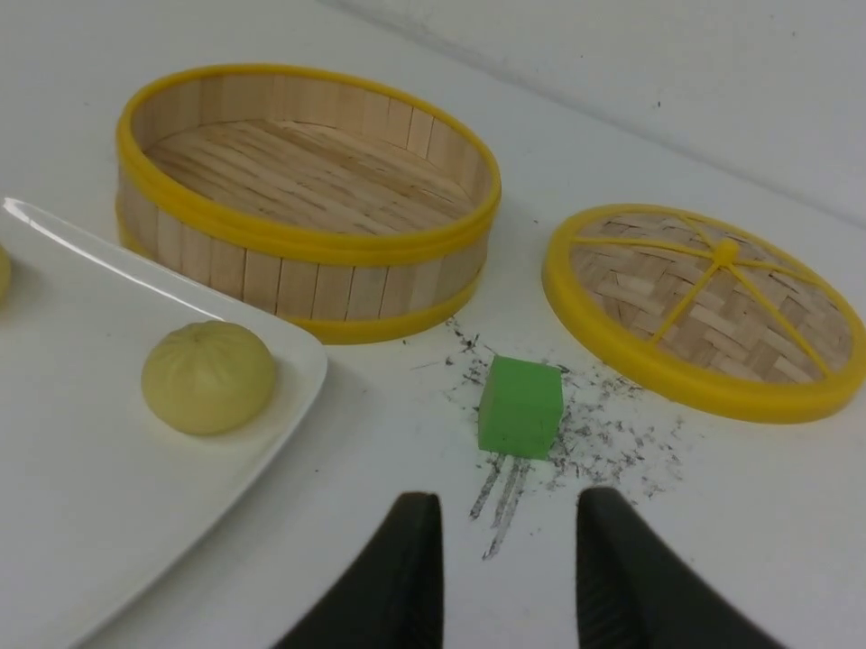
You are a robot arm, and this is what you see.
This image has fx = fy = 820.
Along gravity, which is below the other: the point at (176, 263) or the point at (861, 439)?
It's the point at (861, 439).
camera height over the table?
The camera is at 28.1 cm.
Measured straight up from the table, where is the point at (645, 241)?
Its height is 3.1 cm.
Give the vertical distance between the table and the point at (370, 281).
Its height is 4.0 cm.
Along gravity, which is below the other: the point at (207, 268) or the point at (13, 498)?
The point at (13, 498) is lower.
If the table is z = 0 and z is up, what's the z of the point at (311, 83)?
It's 5.5 cm up.
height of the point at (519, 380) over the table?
It's 3.4 cm up.
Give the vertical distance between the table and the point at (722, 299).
It's 3.2 cm up.
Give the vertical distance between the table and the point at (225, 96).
Its height is 4.6 cm.
